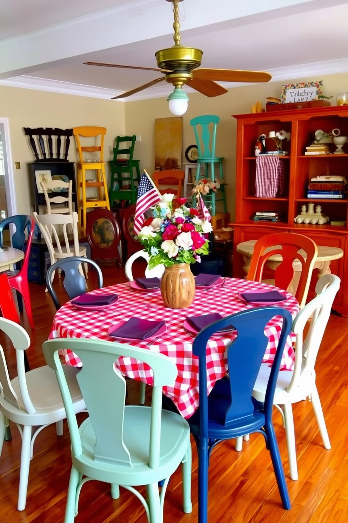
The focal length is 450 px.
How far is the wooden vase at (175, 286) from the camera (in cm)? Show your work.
Edge pixels: (178, 263), (178, 309)
True span ≈ 21.9 cm
Span in pixels = 309 − 263 = 46 px
Depth = focal length × true span / span in pixels = 450 × 21.9 / 46 = 214.2 cm
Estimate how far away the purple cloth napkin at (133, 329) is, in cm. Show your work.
Edge pixels: (109, 334), (164, 322)
True span ≈ 23.6 cm
Span in pixels = √((164 − 109)² + (334 − 322)²) = 56 px
Depth = focal length × true span / span in pixels = 450 × 23.6 / 56 = 189.6 cm
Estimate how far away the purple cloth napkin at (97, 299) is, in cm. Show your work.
Edge pixels: (72, 299), (117, 299)
True span ≈ 22.7 cm
Span in pixels = 117 − 72 = 45 px
Depth = focal length × true span / span in pixels = 450 × 22.7 / 45 = 227.0 cm
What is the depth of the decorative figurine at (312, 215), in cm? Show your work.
Edge pixels: (294, 218), (329, 219)
True span ≈ 35.4 cm
Span in pixels = √((329 − 294)² + (219 − 218)²) = 35 px
Depth = focal length × true span / span in pixels = 450 × 35.4 / 35 = 455.1 cm
